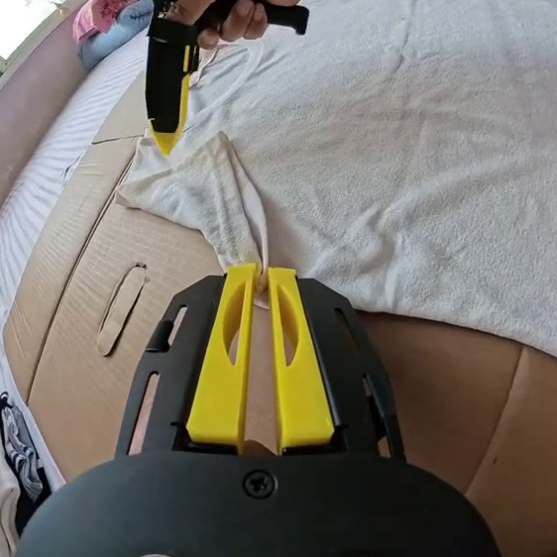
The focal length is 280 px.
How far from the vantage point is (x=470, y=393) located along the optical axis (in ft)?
0.523

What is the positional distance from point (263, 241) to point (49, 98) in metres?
2.218

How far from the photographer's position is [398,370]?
0.184 m

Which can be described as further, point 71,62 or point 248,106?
point 71,62

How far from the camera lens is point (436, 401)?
0.167 meters

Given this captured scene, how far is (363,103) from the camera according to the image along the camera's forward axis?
267mm

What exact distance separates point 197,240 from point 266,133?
15.2 cm

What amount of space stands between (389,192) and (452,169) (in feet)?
0.202

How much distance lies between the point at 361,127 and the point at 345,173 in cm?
6.3

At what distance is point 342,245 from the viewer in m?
0.227

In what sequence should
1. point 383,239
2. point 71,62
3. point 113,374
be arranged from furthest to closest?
point 71,62, point 113,374, point 383,239

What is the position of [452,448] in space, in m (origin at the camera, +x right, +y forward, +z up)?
(0.121, 0.152, -0.115)

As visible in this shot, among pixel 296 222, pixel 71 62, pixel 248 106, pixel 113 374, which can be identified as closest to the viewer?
pixel 296 222

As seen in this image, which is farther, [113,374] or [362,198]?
[113,374]

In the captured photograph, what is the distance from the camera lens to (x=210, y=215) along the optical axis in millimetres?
287

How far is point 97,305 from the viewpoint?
352 mm

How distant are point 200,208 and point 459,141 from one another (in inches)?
10.81

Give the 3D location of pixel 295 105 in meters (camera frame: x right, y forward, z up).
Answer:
(0.025, 0.306, 0.212)

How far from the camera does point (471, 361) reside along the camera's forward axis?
0.166 meters

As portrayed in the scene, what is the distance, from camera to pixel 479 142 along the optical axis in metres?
0.203

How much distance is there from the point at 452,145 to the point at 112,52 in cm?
208.7

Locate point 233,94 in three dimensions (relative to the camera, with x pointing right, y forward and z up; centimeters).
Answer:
(-6.3, 36.5, 27.8)
